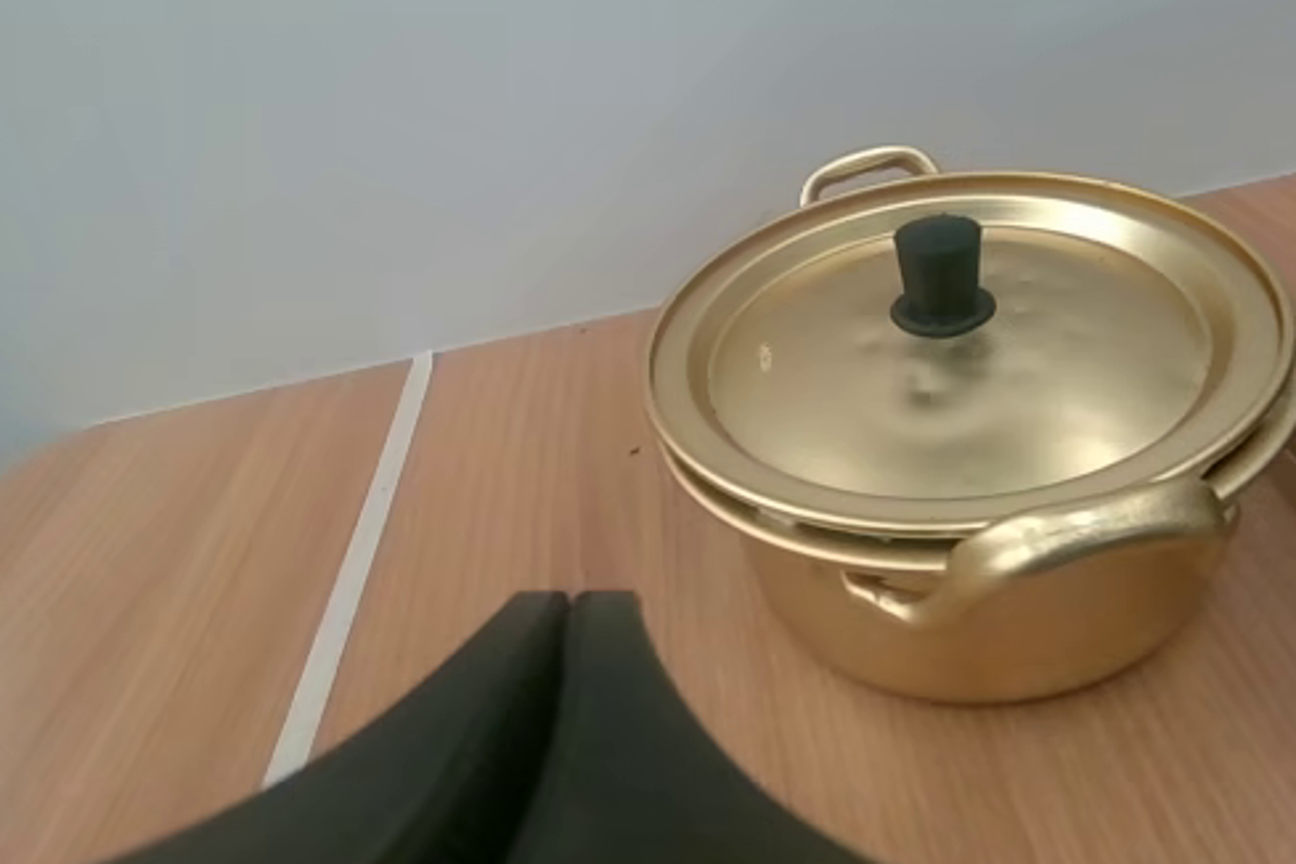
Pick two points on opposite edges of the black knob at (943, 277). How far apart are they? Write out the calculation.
Real size ≈ 3.3 cm
Edges: (943, 213), (943, 337)
Size in pixels = 337 - 213 = 124 px
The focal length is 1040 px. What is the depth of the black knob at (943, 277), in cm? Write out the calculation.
Depth = focal length · real size / size in pixels = 1040 · 3.3 / 124 = 27.7 cm
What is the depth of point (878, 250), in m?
0.328
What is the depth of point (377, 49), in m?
0.428
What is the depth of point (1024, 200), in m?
0.327
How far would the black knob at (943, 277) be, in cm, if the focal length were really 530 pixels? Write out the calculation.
Depth = focal length · real size / size in pixels = 530 · 3.3 / 124 = 14.1 cm
